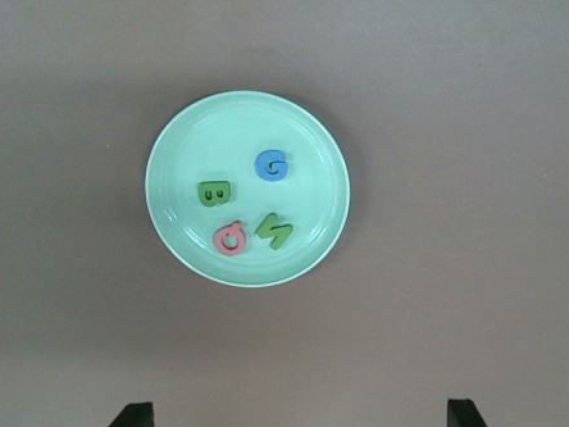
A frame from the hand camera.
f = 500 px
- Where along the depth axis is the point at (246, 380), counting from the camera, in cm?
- 58.4 cm
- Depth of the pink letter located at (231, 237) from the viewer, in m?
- 0.525 m
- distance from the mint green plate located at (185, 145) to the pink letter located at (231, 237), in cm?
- 10.4 cm
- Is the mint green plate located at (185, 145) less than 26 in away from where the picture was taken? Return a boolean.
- True
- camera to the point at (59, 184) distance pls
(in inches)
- 20.7 in
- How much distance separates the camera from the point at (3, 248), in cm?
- 55.0 cm
